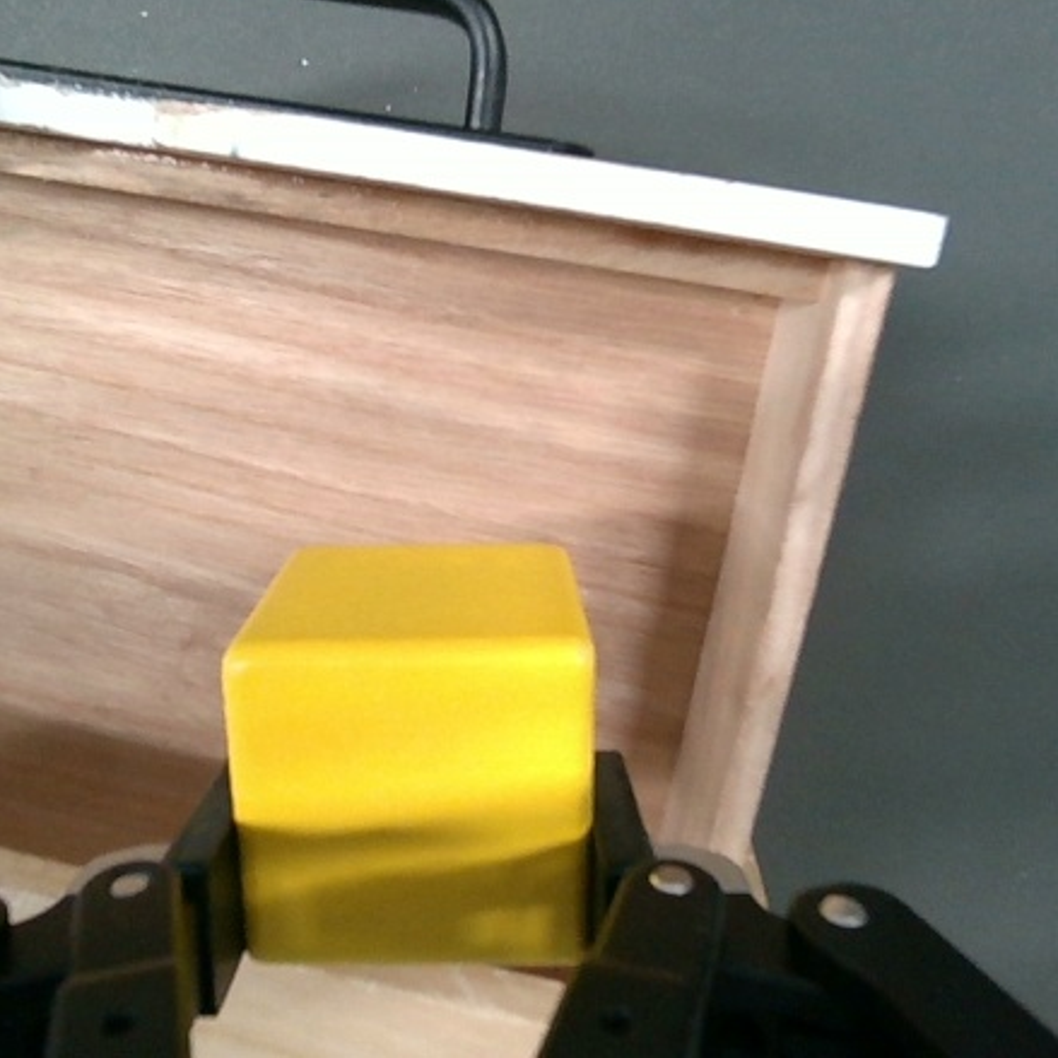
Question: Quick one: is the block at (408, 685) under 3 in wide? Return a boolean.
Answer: true

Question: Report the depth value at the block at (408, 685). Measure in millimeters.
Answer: Maybe 125 mm.

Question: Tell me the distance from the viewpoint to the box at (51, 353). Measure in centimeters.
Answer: The depth is 24.4 cm.

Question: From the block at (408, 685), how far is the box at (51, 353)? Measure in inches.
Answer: Just about 6.6 in.

